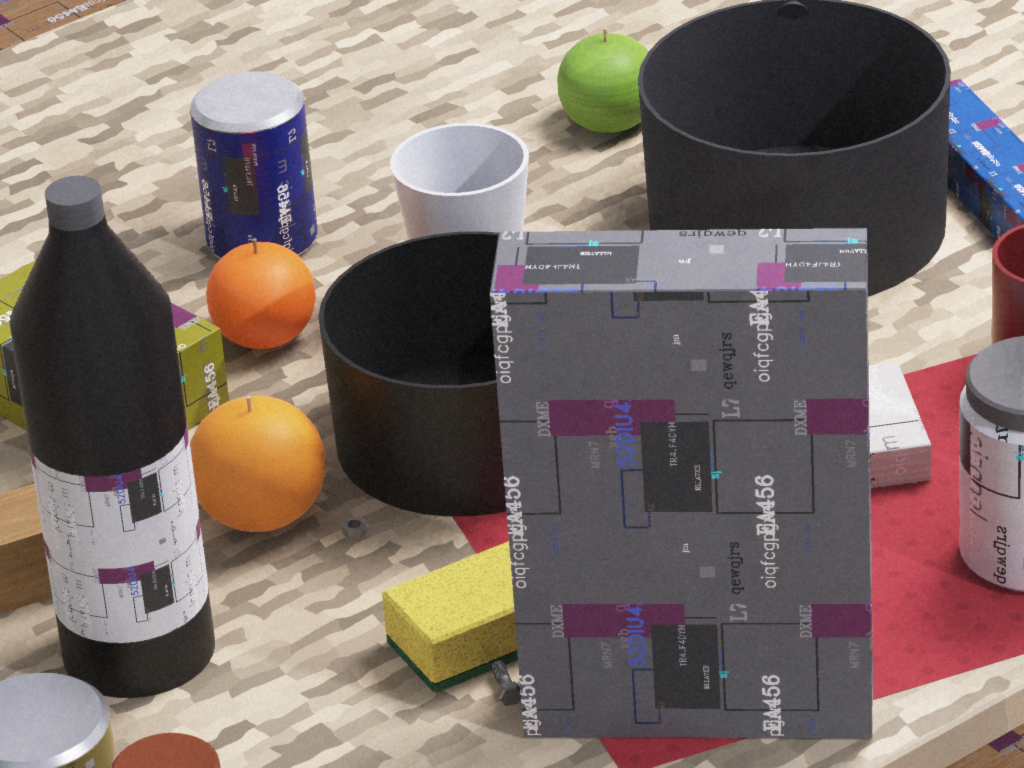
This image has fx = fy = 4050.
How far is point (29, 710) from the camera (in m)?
2.234
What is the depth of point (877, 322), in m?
2.560
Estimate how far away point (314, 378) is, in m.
2.547
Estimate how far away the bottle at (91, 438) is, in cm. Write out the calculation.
Physical size ≈ 8.7 cm
Edges: (29, 447), (186, 426)
Size in pixels = √((186 - 29)² + (447 - 426)²) = 158 px
Depth = focal length × physical size / size in pixels = 4050 × 8.7 / 158 = 223.0 cm
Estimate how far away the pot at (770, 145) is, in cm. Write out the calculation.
Physical size ≈ 19.3 cm
Edges: (643, 142), (947, 151)
Size in pixels = √((947 - 643)² + (151 - 142)²) = 304 px
Depth = focal length × physical size / size in pixels = 4050 × 19.3 / 304 = 257.1 cm
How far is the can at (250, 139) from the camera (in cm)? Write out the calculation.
Physical size ≈ 11.1 cm
Edges: (243, 72), (261, 241)
Size in pixels = √((261 - 243)² + (241 - 72)²) = 170 px
Depth = focal length × physical size / size in pixels = 4050 × 11.1 / 170 = 264.4 cm
